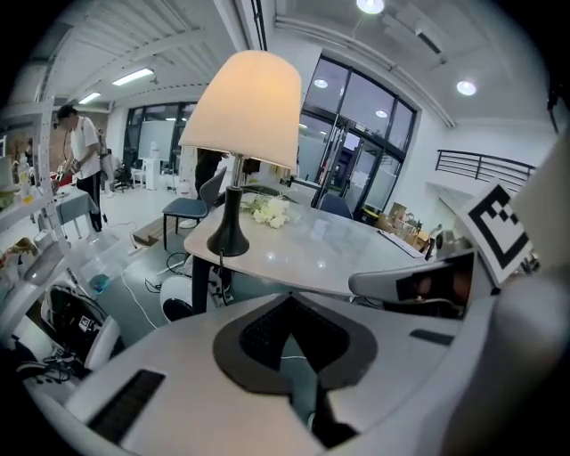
> What's the length of the vector from the spot at <336, 257> to the spot at <338, 209>?
A: 0.51 m B: 1.05 m
B: 1.05 m
> What's the as-the-crow-flies distance from the spot at <367, 270> to the spot at <182, 175>?
A: 3.87 m B: 8.39 m
A: 3.87 m
> Is the camera more than 1 m away from the spot at <190, 152>?
A: No B: Yes
B: Yes
> Give me the depth of the spot at <336, 257>.
A: 1.26 m B: 0.38 m C: 0.21 m D: 0.69 m
B: 0.38 m
